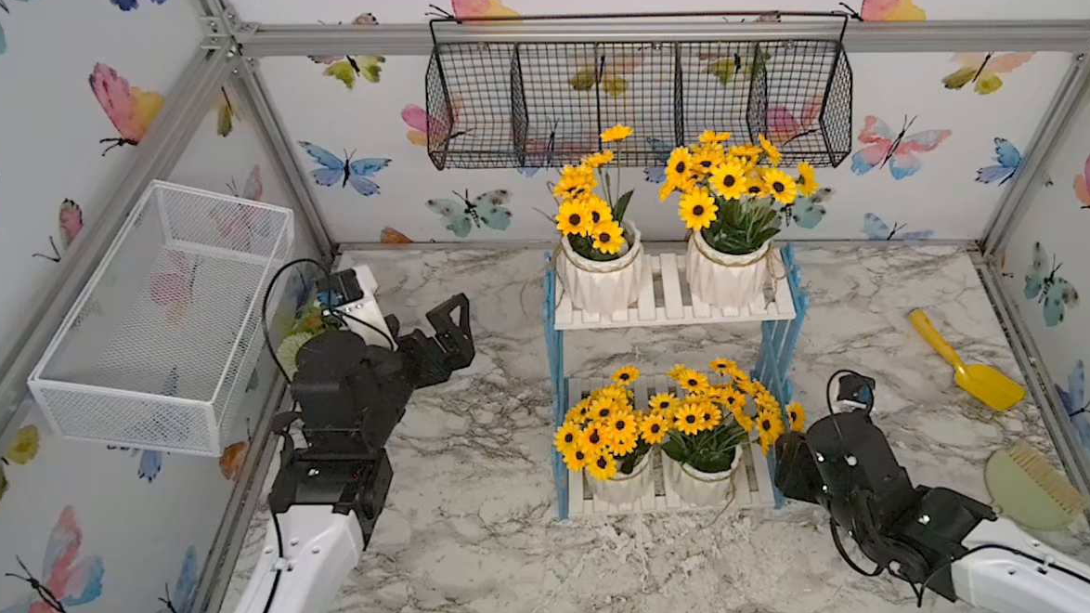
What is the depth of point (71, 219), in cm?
72.9
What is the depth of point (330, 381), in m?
0.56
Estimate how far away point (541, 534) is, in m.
0.91
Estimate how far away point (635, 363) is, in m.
1.08
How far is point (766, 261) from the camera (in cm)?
75.0
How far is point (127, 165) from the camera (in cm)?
76.6
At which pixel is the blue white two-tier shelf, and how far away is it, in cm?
(667, 400), 82.6 cm
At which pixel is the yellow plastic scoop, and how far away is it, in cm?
(980, 378), 105.8 cm
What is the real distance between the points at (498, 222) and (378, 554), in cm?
58.6
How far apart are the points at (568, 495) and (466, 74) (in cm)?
59.2
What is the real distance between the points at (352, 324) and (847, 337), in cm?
75.8
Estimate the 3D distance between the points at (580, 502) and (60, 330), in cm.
58.1
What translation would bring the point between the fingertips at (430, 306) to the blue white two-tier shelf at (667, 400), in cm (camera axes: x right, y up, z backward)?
26.8, -11.0, -4.0
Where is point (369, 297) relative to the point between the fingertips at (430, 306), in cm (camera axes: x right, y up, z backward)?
-3.0, 0.8, 10.6
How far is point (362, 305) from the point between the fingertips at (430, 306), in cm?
11.2
